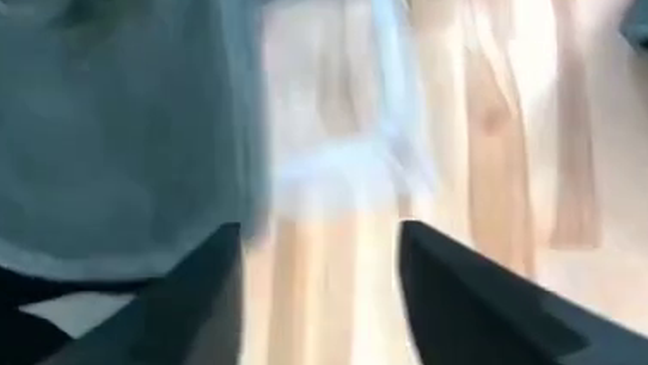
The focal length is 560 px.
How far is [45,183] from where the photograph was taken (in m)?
0.170

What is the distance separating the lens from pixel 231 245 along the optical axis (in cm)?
9.3

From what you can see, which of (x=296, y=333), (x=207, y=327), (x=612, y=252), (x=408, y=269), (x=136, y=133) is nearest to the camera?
(x=207, y=327)

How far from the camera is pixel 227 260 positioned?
0.088 m

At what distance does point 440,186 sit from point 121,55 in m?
0.331

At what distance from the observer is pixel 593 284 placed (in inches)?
15.06

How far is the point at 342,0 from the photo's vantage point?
0.554m

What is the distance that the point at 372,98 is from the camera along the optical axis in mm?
504

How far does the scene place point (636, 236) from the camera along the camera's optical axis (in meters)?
0.380

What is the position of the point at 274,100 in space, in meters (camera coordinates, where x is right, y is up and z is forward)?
(-0.051, 0.082, 0.556)

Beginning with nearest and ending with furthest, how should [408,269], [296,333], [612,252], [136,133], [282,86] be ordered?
[408,269]
[136,133]
[612,252]
[296,333]
[282,86]

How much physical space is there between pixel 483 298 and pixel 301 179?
0.869 feet

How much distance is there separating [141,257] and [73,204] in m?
0.031

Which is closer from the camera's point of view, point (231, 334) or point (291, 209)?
point (231, 334)

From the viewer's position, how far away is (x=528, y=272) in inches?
15.86

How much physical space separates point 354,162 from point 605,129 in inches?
7.94

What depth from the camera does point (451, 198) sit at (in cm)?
44.3

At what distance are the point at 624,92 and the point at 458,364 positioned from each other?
39.1 cm

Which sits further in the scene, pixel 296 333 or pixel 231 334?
pixel 296 333

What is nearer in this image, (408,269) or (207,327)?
(207,327)

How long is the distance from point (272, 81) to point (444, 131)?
0.627 ft

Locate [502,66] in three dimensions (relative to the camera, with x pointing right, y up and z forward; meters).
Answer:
(0.143, 0.094, 0.458)

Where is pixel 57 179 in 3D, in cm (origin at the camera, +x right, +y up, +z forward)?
(-8.4, 0.1, 16.9)
